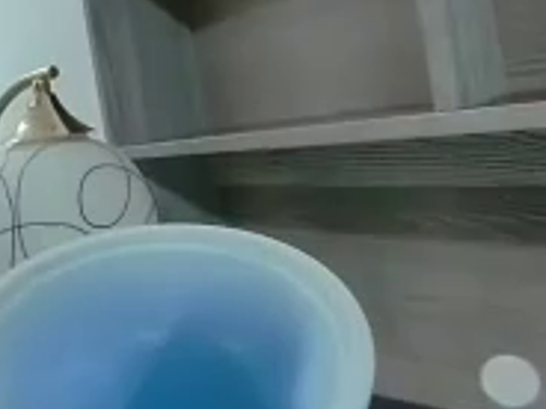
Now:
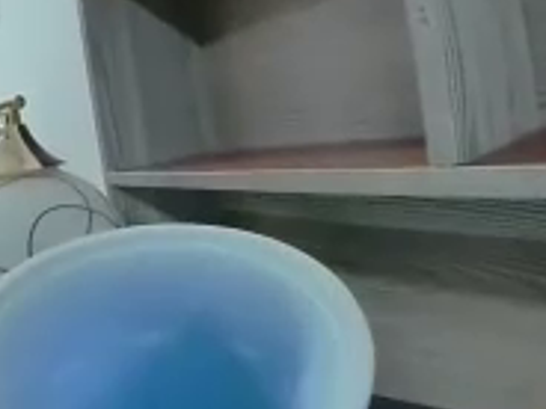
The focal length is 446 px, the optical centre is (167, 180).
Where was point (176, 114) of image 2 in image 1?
[172, 93]
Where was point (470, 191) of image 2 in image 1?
[467, 129]
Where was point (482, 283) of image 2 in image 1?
[462, 228]
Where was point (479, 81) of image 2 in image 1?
[465, 47]
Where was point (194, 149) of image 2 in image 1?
[188, 127]
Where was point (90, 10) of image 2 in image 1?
out of view
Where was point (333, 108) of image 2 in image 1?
[323, 84]
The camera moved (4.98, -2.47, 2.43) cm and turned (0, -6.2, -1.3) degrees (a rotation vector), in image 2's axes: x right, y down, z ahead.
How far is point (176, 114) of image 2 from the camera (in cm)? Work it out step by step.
In image 1: (172, 93)
Lens distortion: small
Corrected for the turn = (172, 93) rotated by (0, 6.2, 1.3) degrees = (223, 93)
Shift in x = 223 - 176 = 47 px
Pixels from centre = 223 - 167 = 56 px
Depth = (focal length * move right - pixels from centre * move ahead) / shift = (446 * 4.98 - 56 * 2.43) / 47 = (2221.08 - 136.08) / 47 = 2085 / 47 = 44.4 cm
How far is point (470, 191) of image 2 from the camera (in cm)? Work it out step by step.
In image 1: (467, 129)
Lens distortion: too large to triangulate
Depth by eye ≈ 14.4 cm
